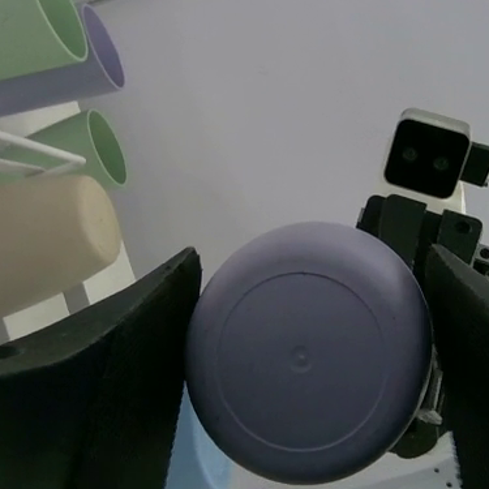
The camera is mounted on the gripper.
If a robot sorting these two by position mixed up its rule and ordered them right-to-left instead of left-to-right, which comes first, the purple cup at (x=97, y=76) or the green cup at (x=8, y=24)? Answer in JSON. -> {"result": "the purple cup"}
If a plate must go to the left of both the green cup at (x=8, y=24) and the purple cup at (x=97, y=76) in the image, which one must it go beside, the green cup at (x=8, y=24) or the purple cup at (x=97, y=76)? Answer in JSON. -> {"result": "the green cup"}
